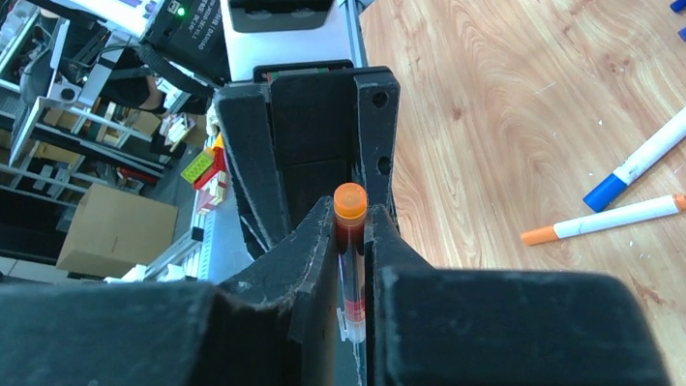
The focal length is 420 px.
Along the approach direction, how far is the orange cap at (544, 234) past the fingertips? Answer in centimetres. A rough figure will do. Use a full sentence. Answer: The axial distance from the jaws to the orange cap at (544, 234) is 9 cm.
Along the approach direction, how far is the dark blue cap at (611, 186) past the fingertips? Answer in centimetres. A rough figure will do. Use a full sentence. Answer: The axial distance from the jaws to the dark blue cap at (611, 186) is 11 cm.
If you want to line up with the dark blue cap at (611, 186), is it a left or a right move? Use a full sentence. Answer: In this image, the dark blue cap at (611, 186) sits on the gripper's right.
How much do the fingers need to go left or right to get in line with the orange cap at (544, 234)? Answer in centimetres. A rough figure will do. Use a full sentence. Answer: To be in line with the orange cap at (544, 234), the fingertips should slide 15 cm to the right.
